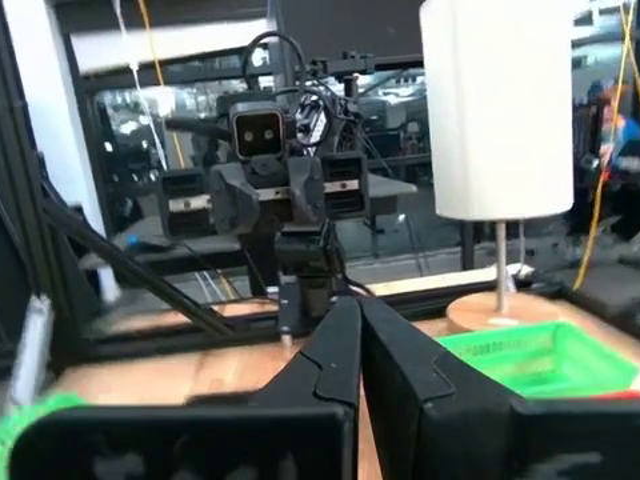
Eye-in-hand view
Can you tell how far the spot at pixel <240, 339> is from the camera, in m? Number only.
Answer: 0.613
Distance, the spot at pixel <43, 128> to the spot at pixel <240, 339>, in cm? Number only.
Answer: 298.7
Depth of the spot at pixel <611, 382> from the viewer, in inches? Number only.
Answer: 14.5
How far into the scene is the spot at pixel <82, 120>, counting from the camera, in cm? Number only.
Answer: 304.0
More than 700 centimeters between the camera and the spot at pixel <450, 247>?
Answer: No.
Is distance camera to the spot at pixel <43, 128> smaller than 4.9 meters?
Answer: Yes.
